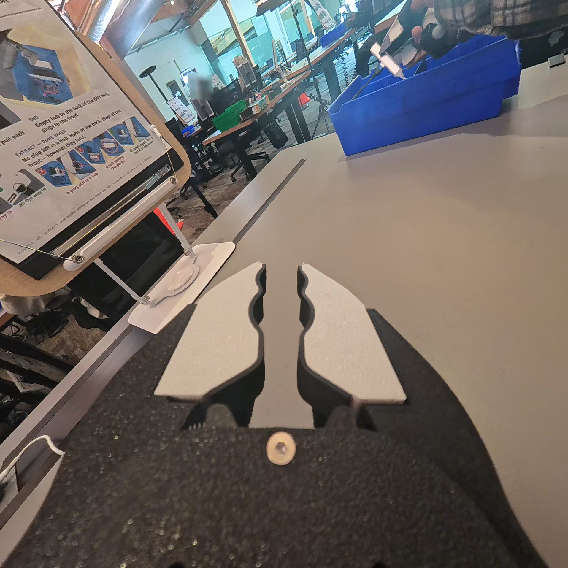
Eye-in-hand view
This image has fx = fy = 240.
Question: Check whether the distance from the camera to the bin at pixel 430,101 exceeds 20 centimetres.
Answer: yes

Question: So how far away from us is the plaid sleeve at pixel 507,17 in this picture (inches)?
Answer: Somewhere near 11.3 inches.

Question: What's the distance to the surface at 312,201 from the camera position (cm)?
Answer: Estimated at 47.6 centimetres.

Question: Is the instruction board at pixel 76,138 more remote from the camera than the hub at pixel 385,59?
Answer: no

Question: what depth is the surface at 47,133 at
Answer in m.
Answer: I'd say 0.305 metres.

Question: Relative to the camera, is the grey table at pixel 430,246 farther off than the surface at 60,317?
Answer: no

